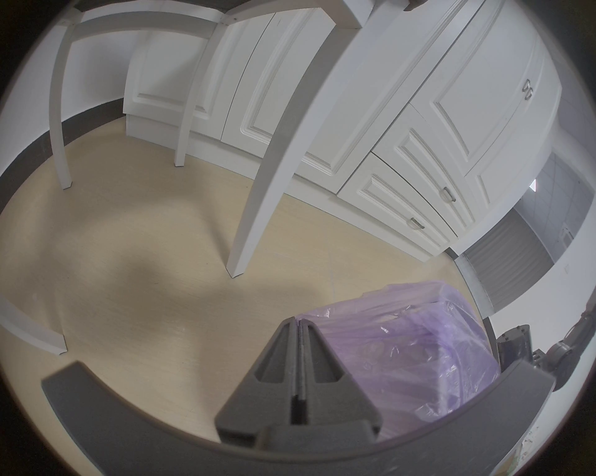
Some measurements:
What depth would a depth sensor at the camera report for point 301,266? Around 0.372m.
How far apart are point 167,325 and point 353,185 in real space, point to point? Around 0.579m.
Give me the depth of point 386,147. Around 0.397m.
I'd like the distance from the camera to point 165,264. Around 0.221m.
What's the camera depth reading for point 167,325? Around 0.170m.
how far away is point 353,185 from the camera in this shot Around 0.499m.
